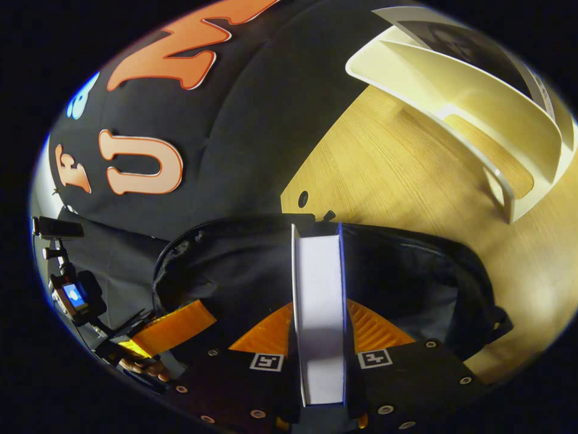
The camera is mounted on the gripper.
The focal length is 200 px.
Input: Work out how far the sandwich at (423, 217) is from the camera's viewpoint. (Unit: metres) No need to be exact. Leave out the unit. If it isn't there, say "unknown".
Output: unknown
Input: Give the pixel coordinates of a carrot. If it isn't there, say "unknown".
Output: unknown
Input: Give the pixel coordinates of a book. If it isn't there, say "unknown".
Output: (318, 314)
